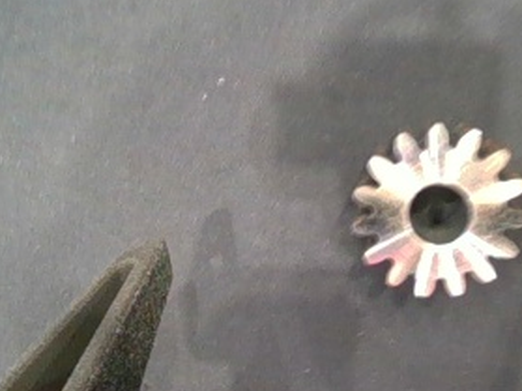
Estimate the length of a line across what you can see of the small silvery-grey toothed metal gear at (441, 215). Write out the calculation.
Actual size ≈ 4.1 cm
Edges: (436, 124), (446, 288)
Size in pixels = √((446 - 436)² + (288 - 124)²) = 164 px
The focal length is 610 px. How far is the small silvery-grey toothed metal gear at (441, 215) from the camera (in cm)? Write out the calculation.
Depth = focal length · actual size / size in pixels = 610 · 4.1 / 164 = 15.2 cm
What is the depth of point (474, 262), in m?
0.150
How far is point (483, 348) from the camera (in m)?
0.185
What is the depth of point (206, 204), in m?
0.176
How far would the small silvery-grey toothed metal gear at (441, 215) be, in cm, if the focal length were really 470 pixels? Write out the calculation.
Depth = focal length · actual size / size in pixels = 470 · 4.1 / 164 = 11.7 cm
